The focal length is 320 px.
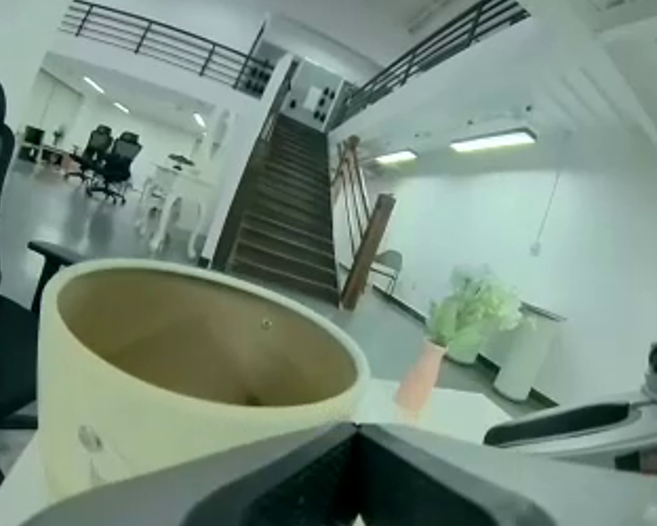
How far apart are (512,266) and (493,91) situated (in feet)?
5.458

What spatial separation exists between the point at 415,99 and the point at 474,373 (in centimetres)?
287.8

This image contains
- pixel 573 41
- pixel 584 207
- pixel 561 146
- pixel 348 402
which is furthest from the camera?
pixel 561 146

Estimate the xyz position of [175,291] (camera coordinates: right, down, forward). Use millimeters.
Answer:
(-116, 21, 231)

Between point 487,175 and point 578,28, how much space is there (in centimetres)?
217.7

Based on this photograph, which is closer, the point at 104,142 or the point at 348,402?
the point at 348,402

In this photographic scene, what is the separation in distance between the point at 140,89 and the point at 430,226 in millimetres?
5335

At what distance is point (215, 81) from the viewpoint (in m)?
5.051

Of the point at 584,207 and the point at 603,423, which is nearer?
the point at 603,423

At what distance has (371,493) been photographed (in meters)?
0.090

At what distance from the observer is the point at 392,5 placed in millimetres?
4484

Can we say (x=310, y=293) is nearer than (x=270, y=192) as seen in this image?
Yes

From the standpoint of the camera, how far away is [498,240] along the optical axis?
10.002 feet

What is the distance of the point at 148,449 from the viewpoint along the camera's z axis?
0.099m

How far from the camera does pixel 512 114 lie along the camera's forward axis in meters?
2.778

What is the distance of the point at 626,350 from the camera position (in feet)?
5.434

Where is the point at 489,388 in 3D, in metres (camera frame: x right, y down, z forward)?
(1.312, 1.035, 2.315)

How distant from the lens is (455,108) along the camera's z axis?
302.0cm

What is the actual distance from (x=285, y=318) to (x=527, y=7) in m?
2.258

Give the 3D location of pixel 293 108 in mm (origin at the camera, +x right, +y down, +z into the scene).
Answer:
(-725, -3117, 6040)

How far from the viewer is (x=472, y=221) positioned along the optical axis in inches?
135.81

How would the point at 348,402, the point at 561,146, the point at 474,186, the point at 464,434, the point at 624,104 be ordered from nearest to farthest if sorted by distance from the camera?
the point at 348,402
the point at 464,434
the point at 624,104
the point at 561,146
the point at 474,186

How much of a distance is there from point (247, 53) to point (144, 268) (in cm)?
664.9
